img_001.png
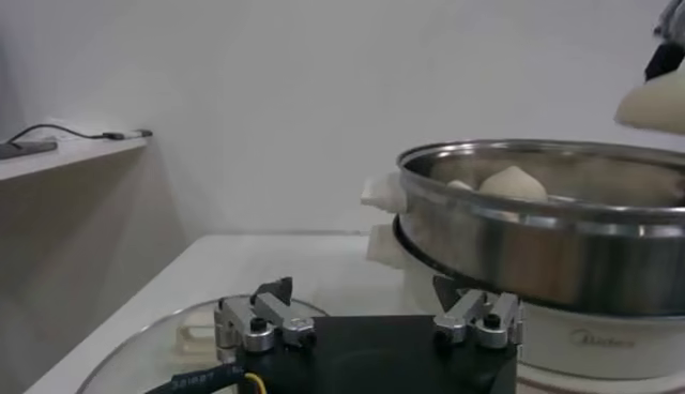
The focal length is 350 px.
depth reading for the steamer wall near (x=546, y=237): 8.8 inches
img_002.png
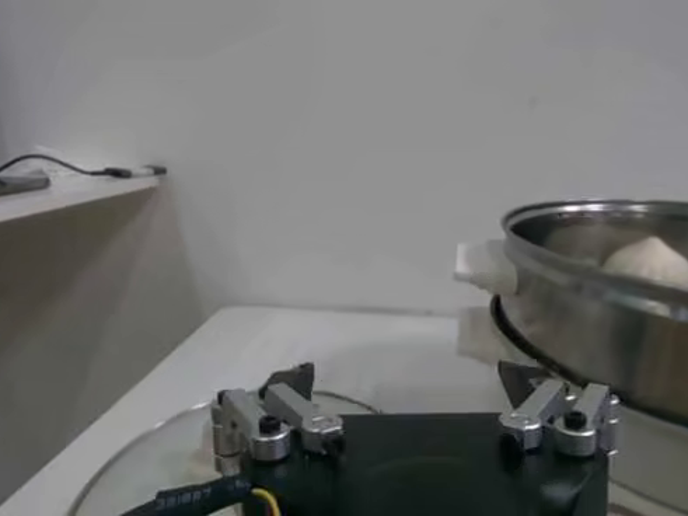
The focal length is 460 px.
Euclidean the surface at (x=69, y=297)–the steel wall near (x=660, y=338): 35.1 inches
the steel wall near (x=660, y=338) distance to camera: 8.5 inches
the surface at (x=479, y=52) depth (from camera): 23.8 inches
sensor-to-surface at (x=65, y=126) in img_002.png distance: 29.9 inches
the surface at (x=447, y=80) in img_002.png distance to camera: 24.6 inches
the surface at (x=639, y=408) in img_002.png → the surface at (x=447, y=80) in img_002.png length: 20.0 inches
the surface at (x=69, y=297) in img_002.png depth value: 33.1 inches
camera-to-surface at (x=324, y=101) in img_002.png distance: 26.3 inches
